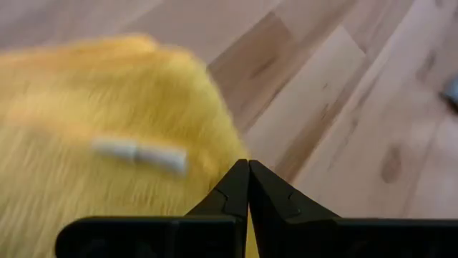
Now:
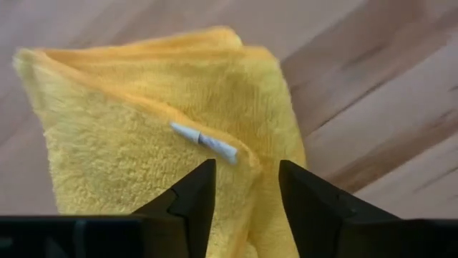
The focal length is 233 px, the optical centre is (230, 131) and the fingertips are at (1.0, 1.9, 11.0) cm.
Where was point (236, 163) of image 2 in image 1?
[186, 174]
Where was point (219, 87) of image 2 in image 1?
[144, 96]
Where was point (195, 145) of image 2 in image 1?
[130, 166]
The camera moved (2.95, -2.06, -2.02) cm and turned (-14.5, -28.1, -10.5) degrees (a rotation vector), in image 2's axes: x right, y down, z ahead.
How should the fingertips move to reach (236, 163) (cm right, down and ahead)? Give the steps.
Match in image 1: (186, 174)
Lens distortion: small
Without the rotation = (186, 174) rotated by (14.5, 28.1, 10.5) degrees = (301, 116)
Shift in x = 301 - 236 = 65 px
Pixels from centre = 301 - 230 = 71 px
Depth = (focal length * move right - pixels from centre * move ahead) / shift = (233 * 2.95 - 71 * (-2.02)) / 65 = (687.35 - (-143.42)) / 65 = 830.77 / 65 = 12.8 cm
Right of the camera = (x - centre x) * depth / focal length = (236 - 230) * 12.8 / 233 = 0.3 cm
Down from the camera = (y - centre y) * depth / focal length = (163 - 131) * 12.8 / 233 = 1.8 cm
Offset = (right, down, depth) - fingertips = (0.3, 1.8, 12.8) - (1.0, 1.9, 11.0) = (-0.7, -0.1, 1.8) cm
Is that point where the fingertips would close? no
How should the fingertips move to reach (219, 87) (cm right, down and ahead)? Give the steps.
Match in image 1: (144, 96)
Lens distortion: small
Without the rotation = (144, 96) rotated by (14.5, 28.1, 10.5) degrees = (274, 29)
Shift in y = 29 - 87 = -58 px
Pixels from centre = 29 - 131 = -102 px
Depth = (focal length * move down - pixels from centre * move ahead) / shift = (233 * (-2.06) - (-102) * (-2.02)) / (-58) = (-479.98 - 206.04) / (-58) = -686.02 / (-58) = 11.8 cm
Right of the camera = (x - centre x) * depth / focal length = (219 - 230) * 11.8 / 233 = -0.6 cm
Down from the camera = (y - centre y) * depth / focal length = (87 - 131) * 11.8 / 233 = -2.2 cm
Offset = (right, down, depth) - fingertips = (-0.6, -2.2, 11.8) - (1.0, 1.9, 11.0) = (-1.6, -4.1, 0.8) cm
Is that point where the fingertips would close? no
